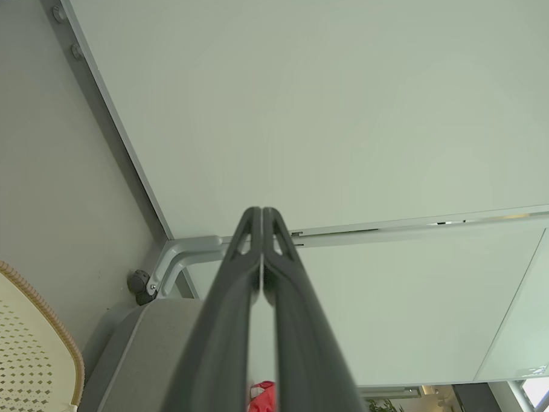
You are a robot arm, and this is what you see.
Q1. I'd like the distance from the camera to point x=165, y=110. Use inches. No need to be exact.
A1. 29

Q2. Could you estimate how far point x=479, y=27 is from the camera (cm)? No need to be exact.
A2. 65

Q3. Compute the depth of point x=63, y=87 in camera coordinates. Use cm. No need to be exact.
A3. 70

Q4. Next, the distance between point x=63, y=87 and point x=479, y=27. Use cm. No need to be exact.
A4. 95

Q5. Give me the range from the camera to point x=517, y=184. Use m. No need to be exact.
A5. 0.84

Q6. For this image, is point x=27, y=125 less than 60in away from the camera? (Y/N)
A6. Y

